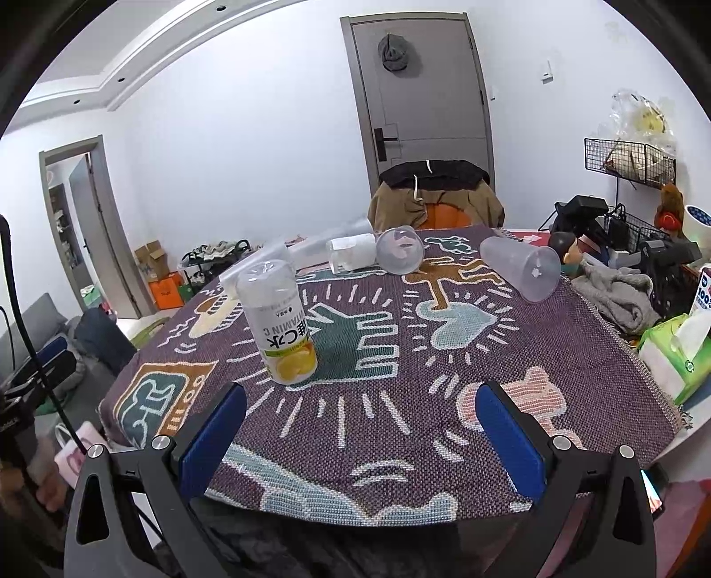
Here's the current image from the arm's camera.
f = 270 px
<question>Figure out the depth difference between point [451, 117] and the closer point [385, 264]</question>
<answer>approximately 36.5 inches</answer>
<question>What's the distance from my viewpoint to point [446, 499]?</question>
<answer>approximately 6.3 inches</answer>
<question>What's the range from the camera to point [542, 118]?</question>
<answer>approximately 30.8 inches</answer>
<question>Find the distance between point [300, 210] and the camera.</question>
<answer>approximately 73.4 inches</answer>
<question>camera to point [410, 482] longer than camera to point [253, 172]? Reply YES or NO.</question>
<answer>NO</answer>
